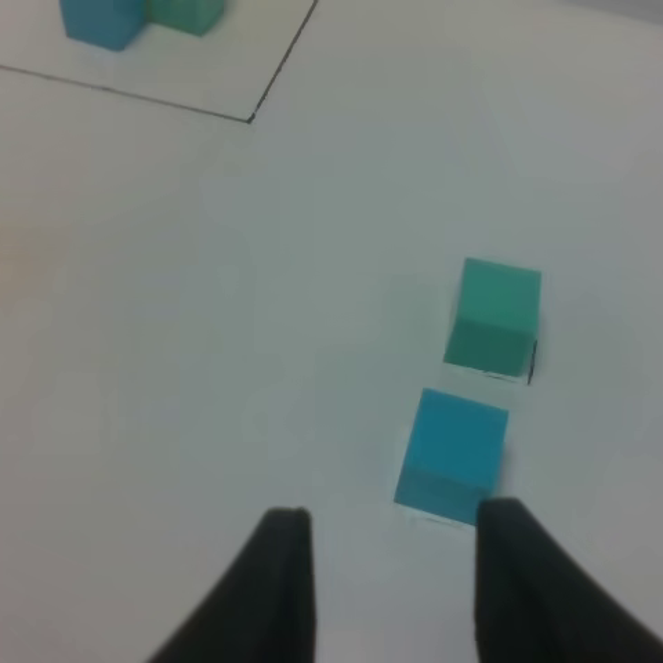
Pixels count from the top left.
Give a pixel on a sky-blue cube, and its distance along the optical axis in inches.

(453, 453), 14.0 inches

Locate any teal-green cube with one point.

(495, 316)

